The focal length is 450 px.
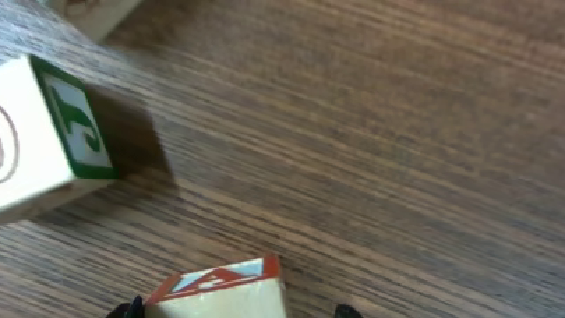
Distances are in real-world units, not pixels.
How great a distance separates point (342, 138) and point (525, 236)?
5.2 centimetres

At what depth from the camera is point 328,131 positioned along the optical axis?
0.397 feet

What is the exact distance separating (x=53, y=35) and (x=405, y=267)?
0.11 m

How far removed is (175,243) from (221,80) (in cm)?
4.5

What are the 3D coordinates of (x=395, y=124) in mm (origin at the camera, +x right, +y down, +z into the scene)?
(29, -9, 122)

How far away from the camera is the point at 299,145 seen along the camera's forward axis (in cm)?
12.1

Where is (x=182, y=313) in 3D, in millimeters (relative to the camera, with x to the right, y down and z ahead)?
(-20, 30, 87)

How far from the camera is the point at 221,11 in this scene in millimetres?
122

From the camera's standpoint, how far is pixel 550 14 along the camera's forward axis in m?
0.12

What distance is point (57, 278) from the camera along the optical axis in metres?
0.12

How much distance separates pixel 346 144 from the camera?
0.397ft

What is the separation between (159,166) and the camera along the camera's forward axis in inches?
4.71

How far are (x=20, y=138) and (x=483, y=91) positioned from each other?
11.2 cm

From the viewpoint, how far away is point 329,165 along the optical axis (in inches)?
4.75

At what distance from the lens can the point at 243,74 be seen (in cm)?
12.1

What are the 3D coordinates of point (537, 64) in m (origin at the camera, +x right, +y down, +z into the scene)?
(0.066, -0.024, 0.123)

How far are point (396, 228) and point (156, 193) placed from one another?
2.51 inches

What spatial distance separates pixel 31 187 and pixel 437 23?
10.7 cm
